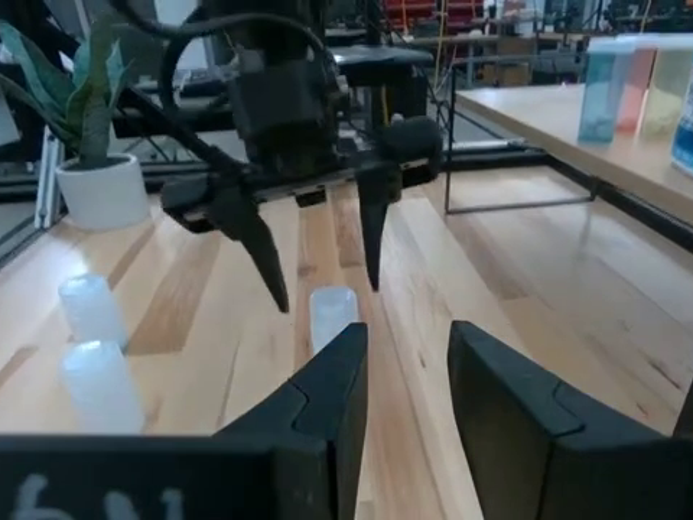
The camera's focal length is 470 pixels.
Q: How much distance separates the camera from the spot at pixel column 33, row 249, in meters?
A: ~0.569 meters.
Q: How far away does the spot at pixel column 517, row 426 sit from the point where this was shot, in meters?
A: ~0.066 meters.
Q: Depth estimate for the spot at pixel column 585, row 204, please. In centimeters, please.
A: ~59.3 centimeters.
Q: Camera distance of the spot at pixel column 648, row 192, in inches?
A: ~9.2 inches.
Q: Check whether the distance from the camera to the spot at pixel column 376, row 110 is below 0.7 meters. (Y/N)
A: N.
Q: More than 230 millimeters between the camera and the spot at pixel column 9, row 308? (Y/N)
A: Y.
